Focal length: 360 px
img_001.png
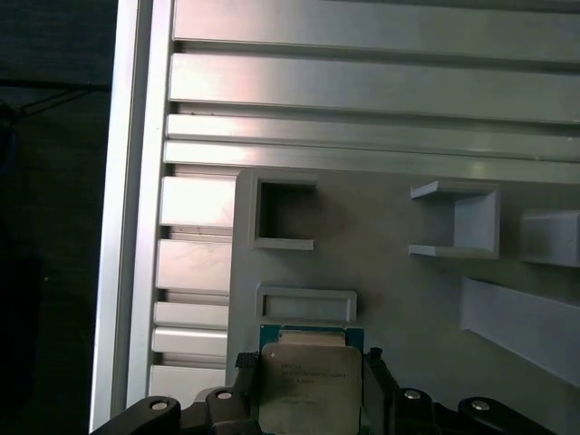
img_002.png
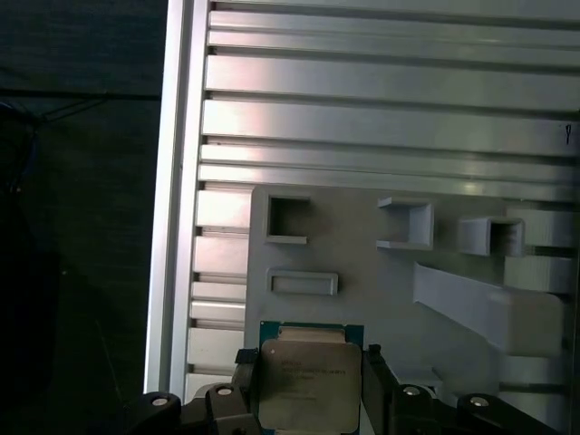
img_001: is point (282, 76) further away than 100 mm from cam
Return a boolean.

True

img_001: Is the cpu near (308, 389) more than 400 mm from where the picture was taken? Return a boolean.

False

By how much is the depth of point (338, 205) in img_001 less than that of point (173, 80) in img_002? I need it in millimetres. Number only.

93

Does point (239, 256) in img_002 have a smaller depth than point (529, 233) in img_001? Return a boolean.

False

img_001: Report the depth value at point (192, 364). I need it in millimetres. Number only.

227

